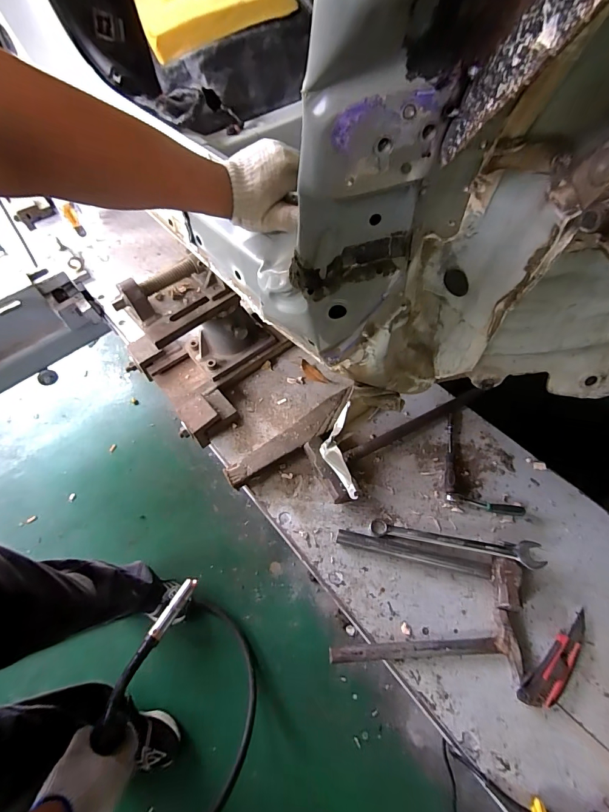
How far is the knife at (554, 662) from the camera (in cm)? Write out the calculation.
Opposite edges: (584, 612), (519, 700)
True size across the line of sight ≈ 17.3 cm
Apparent size = √((584 − 519)² + (700 − 612)²) = 109 px
Focal length ≈ 370 px
Depth = focal length × true size / apparent size = 370 × 17.3 / 109 = 58.7 cm
